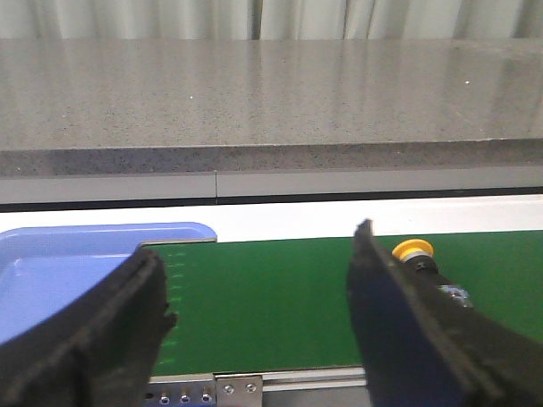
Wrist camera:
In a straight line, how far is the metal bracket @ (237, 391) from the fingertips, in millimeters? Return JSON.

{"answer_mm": 246}

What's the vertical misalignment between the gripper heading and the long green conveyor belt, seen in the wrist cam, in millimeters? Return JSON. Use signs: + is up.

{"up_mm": -162}

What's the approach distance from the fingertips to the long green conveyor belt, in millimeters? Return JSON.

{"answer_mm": 211}

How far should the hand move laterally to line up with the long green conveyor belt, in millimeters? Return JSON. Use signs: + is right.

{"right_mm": 7}

